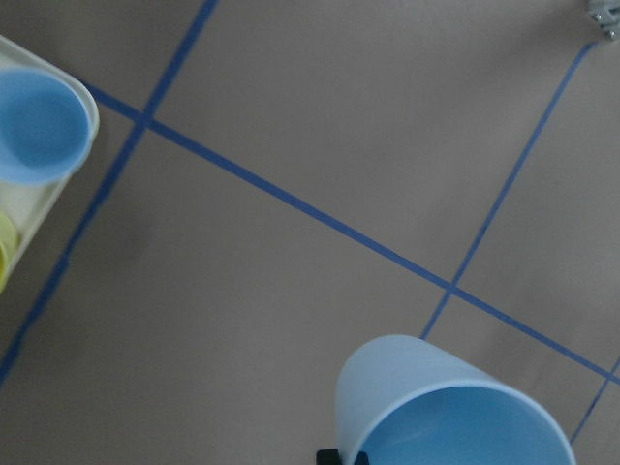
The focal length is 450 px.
Is the surface at (346, 40) more remote from the camera than the surface at (494, 152)? Return a boolean.
false

Depth estimate for the surface at (513, 66), please.
20.3 in

Has the surface at (283, 344) got more than 8 in of space between it and the camera? Return a boolean.
true

